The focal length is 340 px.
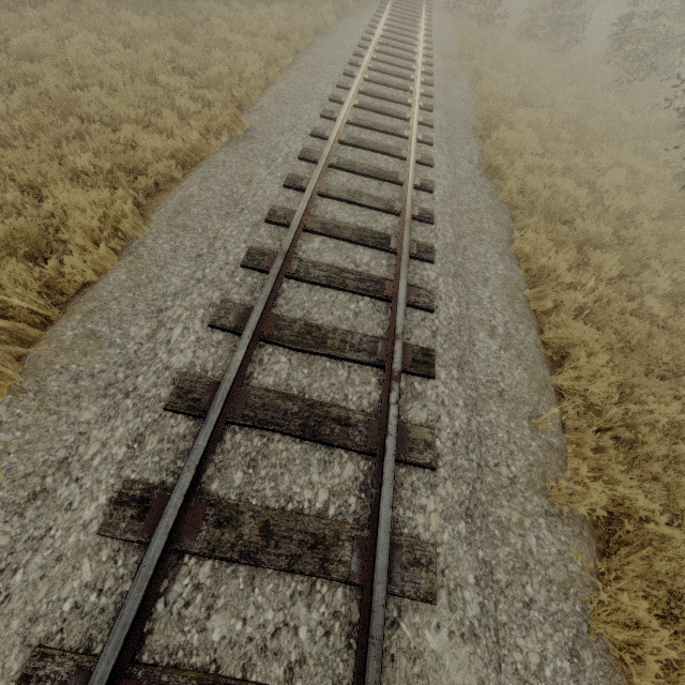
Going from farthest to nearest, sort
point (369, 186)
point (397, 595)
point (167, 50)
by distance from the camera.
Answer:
1. point (167, 50)
2. point (369, 186)
3. point (397, 595)

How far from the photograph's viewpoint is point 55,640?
6.93 feet

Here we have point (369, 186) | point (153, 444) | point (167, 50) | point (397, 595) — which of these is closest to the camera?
point (397, 595)

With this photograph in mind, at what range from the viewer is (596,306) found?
5660mm

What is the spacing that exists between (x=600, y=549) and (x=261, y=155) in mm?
7465

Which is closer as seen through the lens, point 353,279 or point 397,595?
point 397,595

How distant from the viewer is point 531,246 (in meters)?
5.87

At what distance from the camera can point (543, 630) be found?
2.69 m

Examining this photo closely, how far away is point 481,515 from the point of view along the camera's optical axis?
3.09m

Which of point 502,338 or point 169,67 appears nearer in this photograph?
point 502,338

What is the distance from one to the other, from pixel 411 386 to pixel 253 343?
173 cm

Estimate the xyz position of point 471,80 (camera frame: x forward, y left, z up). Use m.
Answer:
(11.59, -4.37, 8.86)

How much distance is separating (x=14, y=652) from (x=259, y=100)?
9670mm

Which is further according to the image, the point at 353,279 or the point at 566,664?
the point at 353,279

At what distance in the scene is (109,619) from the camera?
220 cm

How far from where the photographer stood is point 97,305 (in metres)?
3.78

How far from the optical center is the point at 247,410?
10.3 ft

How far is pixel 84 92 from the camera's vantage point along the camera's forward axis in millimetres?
6793

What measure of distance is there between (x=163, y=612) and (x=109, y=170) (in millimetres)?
6479

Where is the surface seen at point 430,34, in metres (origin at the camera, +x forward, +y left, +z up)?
(13.46, -3.47, 12.09)

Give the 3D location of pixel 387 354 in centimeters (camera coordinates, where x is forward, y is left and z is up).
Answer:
(376, -50, -13)

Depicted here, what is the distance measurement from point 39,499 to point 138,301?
6.86ft

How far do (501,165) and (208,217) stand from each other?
6.06 metres
